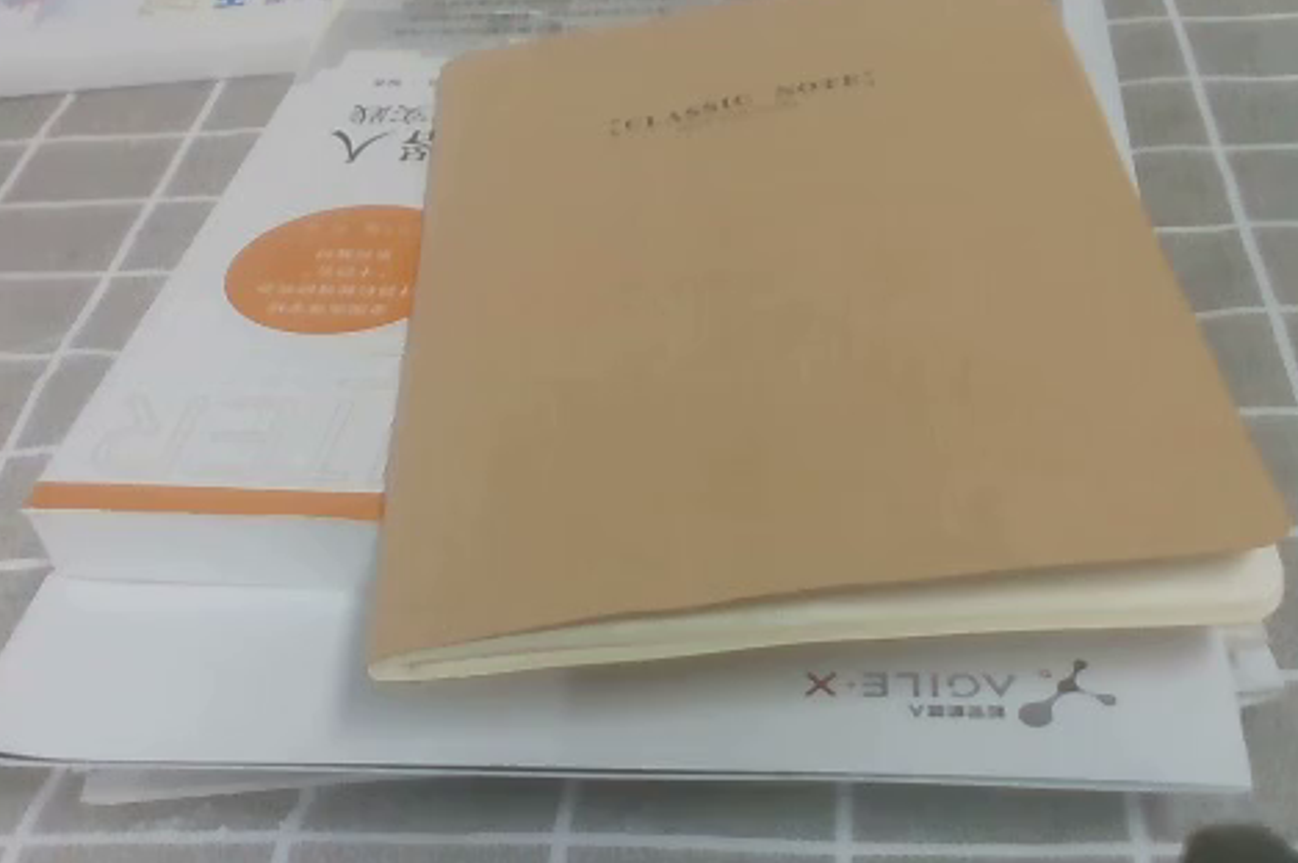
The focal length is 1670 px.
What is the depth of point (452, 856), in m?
0.28
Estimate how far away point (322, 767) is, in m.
0.27
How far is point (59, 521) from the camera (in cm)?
29.9
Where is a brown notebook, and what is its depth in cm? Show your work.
Location: (798, 294)
Endpoints: (409, 338), (1177, 289)
Apparent size = √((1177 − 409)² + (338 − 289)²) = 770 px
Real size ≈ 14.0 cm
Distance from the camera = focal length × real size ÷ apparent size = 1670 × 14.0 ÷ 770 = 30.4 cm
